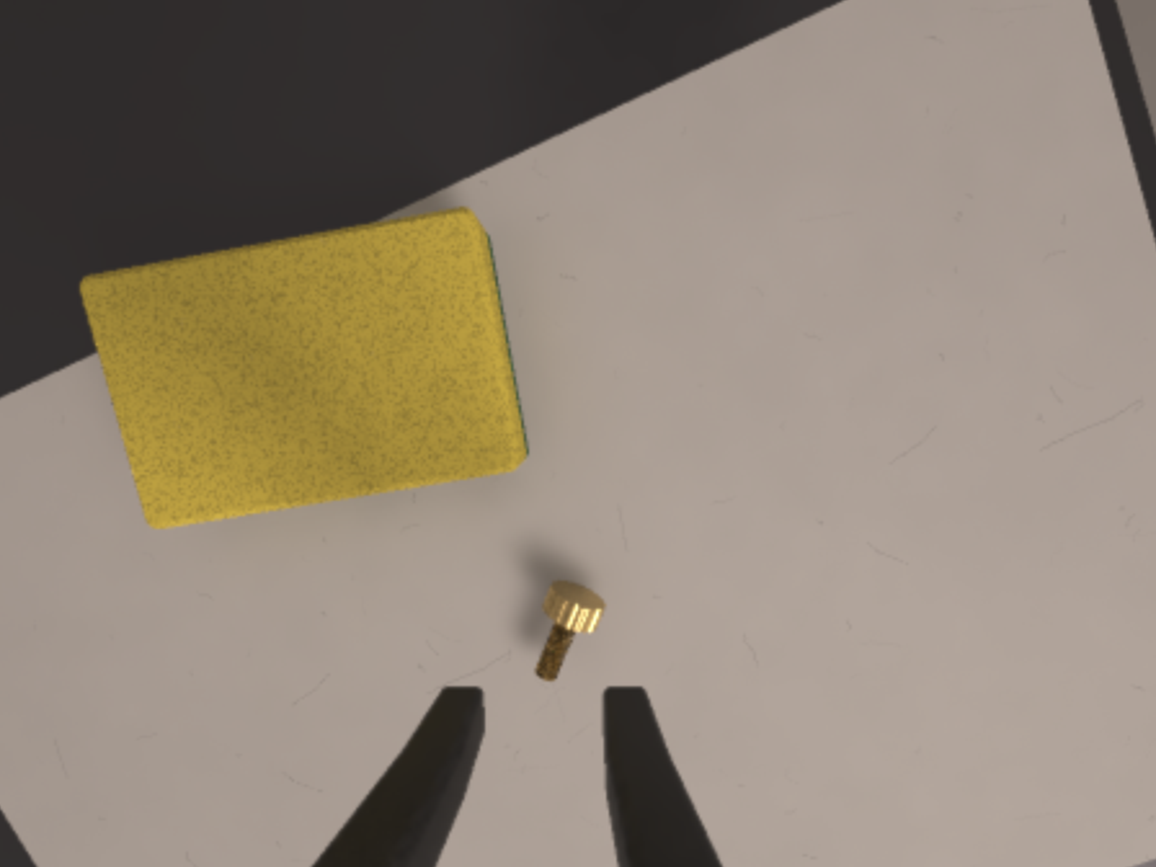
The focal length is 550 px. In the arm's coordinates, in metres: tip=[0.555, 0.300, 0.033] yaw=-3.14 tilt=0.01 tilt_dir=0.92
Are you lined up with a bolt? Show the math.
Bolt: at (571, 615)
Where the gripper would land: (556, 621)
Gap right in the picture ≈ 0.005 m
Gap up in the picture ≈ 0.002 m
Picture right, in the arm's axes = (cos(yaw), sin(yaw)) = (cos(-3.14), sin(-3.14)) = (-1.000, -0.002)
Picture up, in the arm's axes = (-sin(yaw), cos(yaw)) = (0.002, -1.000)
Move = gap right × picture right + gap up × picture up = 0.005 × (-1.000, -0.002) + 0.002 × (0.002, -1.000) = (-0.005, -0.002) m
Goal = tip + move = (0.555, 0.300) + (-0.005, -0.002) = (0.550, 0.298) m
Length of the move = √((-0.005)² + (-0.002)²) = 0.005 m
Lined up (within 0.02 m)? 0.005 < 0.02, so yes
